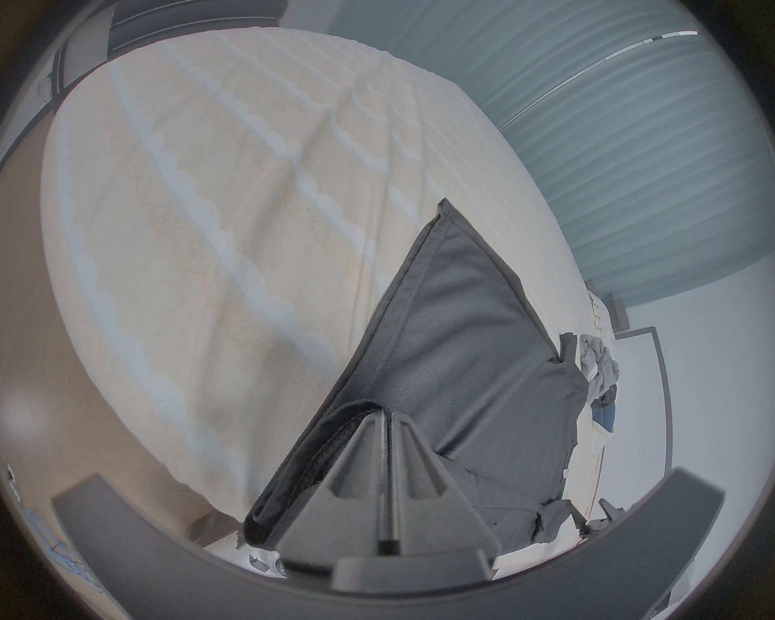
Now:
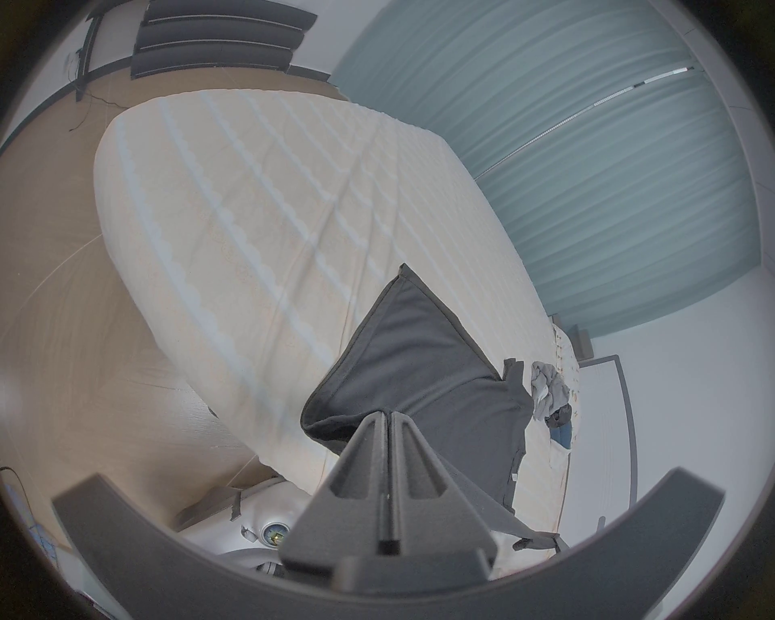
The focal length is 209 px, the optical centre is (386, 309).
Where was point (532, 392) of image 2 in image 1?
[583, 371]
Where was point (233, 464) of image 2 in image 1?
hidden
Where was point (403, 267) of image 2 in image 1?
[444, 203]
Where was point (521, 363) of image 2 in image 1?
[575, 338]
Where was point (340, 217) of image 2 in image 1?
[340, 132]
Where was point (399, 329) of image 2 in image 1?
[448, 299]
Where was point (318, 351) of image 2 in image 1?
[306, 351]
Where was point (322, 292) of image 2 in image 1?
[310, 236]
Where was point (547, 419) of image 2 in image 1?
[595, 400]
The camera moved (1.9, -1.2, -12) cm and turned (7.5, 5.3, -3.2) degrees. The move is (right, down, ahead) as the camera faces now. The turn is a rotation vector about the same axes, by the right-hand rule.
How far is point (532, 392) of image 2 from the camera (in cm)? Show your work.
In image 1: (583, 371)
Lens distortion: too large to triangulate
Estimated depth ≈ 62.8 cm
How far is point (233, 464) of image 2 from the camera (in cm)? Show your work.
In image 1: hidden, so can't triangulate
Estimated depth ≈ 39.9 cm
